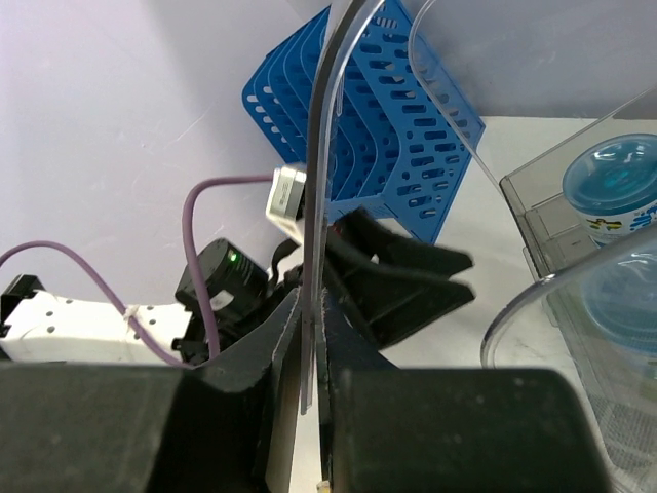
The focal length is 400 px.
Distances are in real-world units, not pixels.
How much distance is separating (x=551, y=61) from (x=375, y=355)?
59.3 centimetres

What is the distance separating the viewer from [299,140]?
780mm

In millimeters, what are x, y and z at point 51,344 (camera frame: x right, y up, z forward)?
(-270, -90, 388)

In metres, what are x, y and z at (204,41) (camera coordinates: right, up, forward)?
(-0.243, 0.414, 0.782)

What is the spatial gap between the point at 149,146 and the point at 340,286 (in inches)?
26.22

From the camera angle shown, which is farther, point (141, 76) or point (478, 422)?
point (141, 76)

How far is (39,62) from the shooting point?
0.68 metres

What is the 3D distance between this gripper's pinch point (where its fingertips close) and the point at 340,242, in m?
0.16

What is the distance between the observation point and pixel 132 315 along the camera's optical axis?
1.329 ft

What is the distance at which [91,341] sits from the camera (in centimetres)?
38.9

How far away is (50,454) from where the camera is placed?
0.03 meters

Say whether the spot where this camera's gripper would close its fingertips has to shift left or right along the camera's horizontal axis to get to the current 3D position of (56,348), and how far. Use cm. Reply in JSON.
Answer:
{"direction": "left", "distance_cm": 26.1}

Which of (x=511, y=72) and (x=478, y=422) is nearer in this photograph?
(x=478, y=422)

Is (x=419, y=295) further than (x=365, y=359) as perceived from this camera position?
Yes

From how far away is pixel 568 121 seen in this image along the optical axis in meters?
0.56

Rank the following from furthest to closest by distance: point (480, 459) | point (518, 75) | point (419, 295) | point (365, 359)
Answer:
point (518, 75), point (419, 295), point (365, 359), point (480, 459)

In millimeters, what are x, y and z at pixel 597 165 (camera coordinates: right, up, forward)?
(184, 59, 271)

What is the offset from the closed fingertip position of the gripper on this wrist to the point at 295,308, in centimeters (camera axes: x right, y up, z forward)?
(-0.4, -0.1, -2.4)

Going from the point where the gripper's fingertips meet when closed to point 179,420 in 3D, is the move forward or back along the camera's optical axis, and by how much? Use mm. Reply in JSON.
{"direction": "back", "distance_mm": 107}

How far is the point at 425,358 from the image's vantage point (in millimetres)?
504

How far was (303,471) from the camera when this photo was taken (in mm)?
534

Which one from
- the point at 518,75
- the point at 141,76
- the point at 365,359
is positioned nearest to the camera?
the point at 365,359

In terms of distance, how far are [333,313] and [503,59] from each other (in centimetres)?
61.1

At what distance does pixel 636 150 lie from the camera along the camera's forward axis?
0.26 meters

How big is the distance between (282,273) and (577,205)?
0.775 feet

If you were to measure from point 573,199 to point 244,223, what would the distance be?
0.75 m

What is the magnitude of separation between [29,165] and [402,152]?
0.66m
